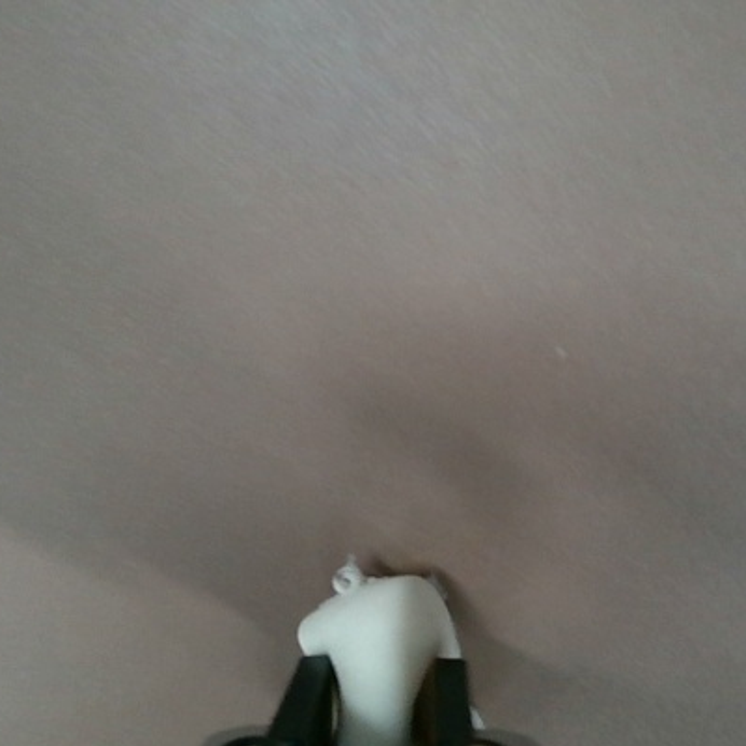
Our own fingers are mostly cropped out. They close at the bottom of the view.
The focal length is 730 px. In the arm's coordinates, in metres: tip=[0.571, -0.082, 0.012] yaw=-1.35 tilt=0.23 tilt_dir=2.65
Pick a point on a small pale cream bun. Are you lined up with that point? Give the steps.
Small pale cream bun: pixel (377, 720)
Spot straight below the gripper: (380, 729)
Gap right in the picture ≈ 0.004 m
Gap up in the picture ≈ 0.016 m
Picture right, in the arm's axes = (cos(yaw), sin(yaw)) = (cos(-1.35), sin(-1.35)) = (0.219, -0.976)
Picture up, in the arm's axes = (-sin(yaw), cos(yaw)) = (0.976, 0.219)
Move = gap right × picture right + gap up × picture up = 0.004 × (0.219, -0.976) + 0.016 × (0.976, 0.219) = (0.016, 0.000) m
Target = tip + move = (0.571, -0.082) + (0.016, 0.000) = (0.587, -0.082) m
Distance to move = √(0.016² + 0.000²) = 0.016 m
Lined up (within 0.02 m)? 0.016 < 0.02, so yes
